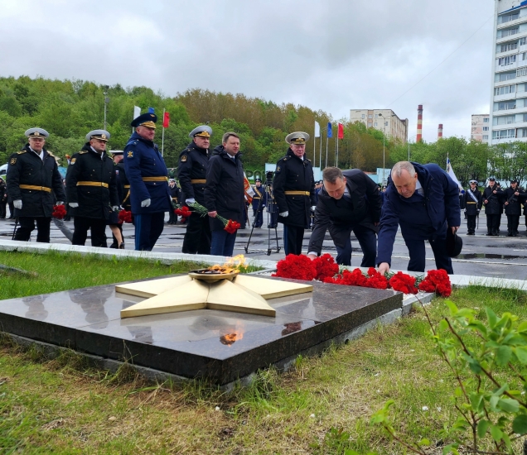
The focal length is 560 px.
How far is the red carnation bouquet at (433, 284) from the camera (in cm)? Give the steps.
Opposite edges: (418, 285), (451, 284)
Actual size ≈ 32.1 cm
Size in pixels = √((451 - 418)² + (285 - 284)²) = 33 px
Distance from the camera = focal length · actual size / size in pixels = 560 · 32.1 / 33 = 544.7 cm
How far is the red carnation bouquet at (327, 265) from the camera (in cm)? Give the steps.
Opposite edges: (316, 275), (338, 266)
Actual size ≈ 26.2 cm
Size in pixels = √((338 - 316)² + (275 - 266)²) = 24 px
Distance from the camera = focal length · actual size / size in pixels = 560 · 26.2 / 24 = 611.3 cm
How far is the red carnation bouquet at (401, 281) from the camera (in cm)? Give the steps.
Opposite edges: (389, 280), (417, 290)
Actual size ≈ 28.3 cm
Size in pixels = √((417 - 389)² + (290 - 280)²) = 30 px
Distance from the camera = focal length · actual size / size in pixels = 560 · 28.3 / 30 = 528.3 cm
